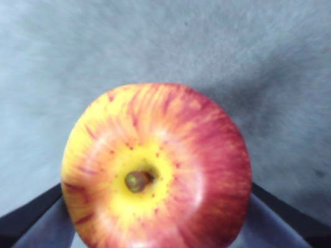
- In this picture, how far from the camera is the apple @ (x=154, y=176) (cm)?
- It's roughly 9.1 cm from the lens.
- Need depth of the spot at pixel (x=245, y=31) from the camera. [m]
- Depth: 0.163 m.
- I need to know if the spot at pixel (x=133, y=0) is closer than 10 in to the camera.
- yep
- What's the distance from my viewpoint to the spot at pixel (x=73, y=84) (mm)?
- Somewhere near 171 mm.
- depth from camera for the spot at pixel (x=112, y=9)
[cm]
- Maybe 17.1 cm.
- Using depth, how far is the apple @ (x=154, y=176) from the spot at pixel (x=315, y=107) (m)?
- Around 0.112 m, point to point.
